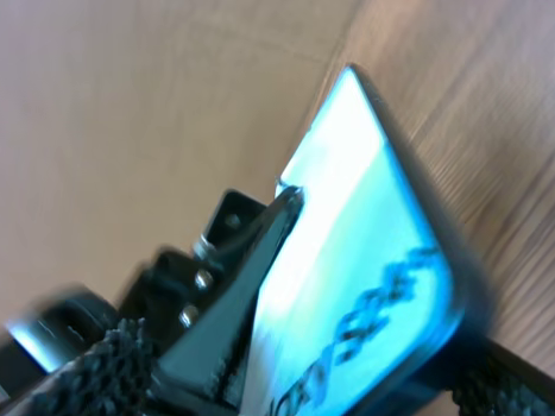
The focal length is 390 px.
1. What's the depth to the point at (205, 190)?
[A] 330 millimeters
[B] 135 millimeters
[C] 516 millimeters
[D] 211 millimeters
[C] 516 millimeters
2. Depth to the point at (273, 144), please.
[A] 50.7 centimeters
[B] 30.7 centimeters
[A] 50.7 centimeters
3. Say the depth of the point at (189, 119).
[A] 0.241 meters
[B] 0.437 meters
[B] 0.437 meters
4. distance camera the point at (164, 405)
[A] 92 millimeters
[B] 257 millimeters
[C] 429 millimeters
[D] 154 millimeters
[D] 154 millimeters
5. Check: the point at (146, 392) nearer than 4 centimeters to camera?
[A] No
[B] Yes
[A] No
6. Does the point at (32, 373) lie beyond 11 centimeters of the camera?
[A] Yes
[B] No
[A] Yes
